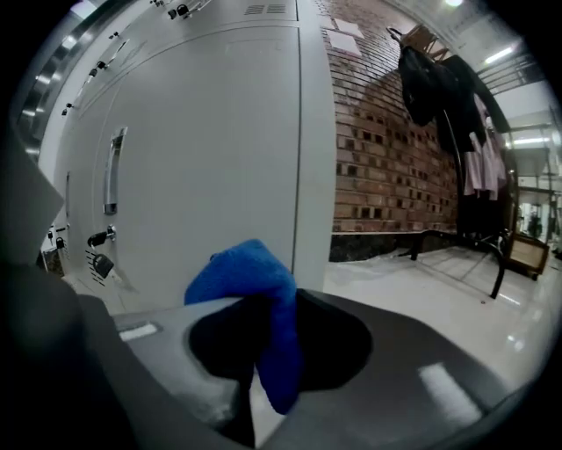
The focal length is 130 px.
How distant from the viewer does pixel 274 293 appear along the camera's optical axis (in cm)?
9.1

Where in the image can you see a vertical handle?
[111,171]

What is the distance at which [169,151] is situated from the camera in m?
0.090

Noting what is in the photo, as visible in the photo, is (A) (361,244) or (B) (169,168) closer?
(B) (169,168)

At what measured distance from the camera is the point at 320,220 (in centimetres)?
10.3

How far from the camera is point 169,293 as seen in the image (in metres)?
0.107

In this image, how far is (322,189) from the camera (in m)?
0.099

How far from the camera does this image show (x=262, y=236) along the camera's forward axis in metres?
0.103

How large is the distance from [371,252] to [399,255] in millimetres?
145

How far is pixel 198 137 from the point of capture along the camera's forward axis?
9.0 cm

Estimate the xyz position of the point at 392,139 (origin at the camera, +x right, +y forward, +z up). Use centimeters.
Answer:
(54.7, 48.0, 42.0)

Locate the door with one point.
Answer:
(211, 149)

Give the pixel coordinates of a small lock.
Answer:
(101, 235)

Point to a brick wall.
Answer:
[395,132]

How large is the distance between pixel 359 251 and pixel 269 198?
1.876ft

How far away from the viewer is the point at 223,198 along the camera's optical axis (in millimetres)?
98

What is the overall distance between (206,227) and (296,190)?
0.078m

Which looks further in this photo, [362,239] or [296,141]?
[362,239]

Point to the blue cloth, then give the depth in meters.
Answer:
(250,277), 0.086 meters

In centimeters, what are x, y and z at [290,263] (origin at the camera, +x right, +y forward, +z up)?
(0.7, 10.8, -3.3)

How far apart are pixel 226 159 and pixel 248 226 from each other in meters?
0.056
